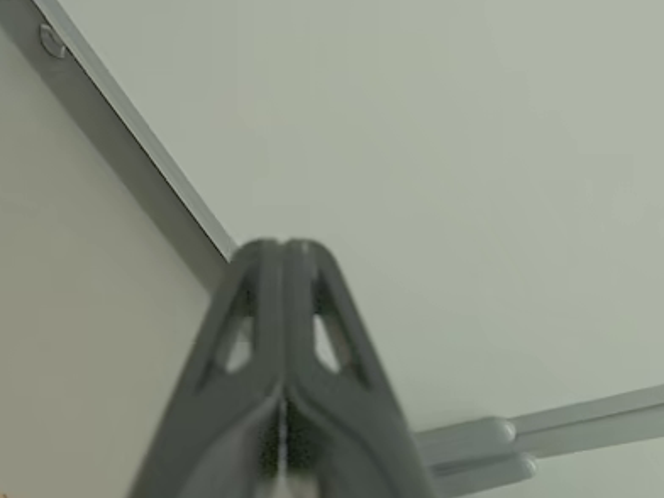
[request] distance camera the point at 149,82
No need to be exact.
[reply] 29 in
[request] distance camera the point at 656,419
No need to be exact.
[reply] 36 in
[request] distance camera the point at 231,187
No need to be exact.
[reply] 31 in
[request] distance camera the point at 193,49
No need to be exact.
[reply] 28 in
[request] distance camera the point at 629,348
No need to be exact.
[reply] 33 in
[request] distance camera the point at 168,12
No need to be exact.
[reply] 27 in
[request] Tell me how far into the scene the point at 334,219 sits, measured from the camera. No need to be exact.
[reply] 31 in
[request] How much distance lies between the point at 193,49 and the point at 149,82, point to point? No need to be exact.
[reply] 2 in
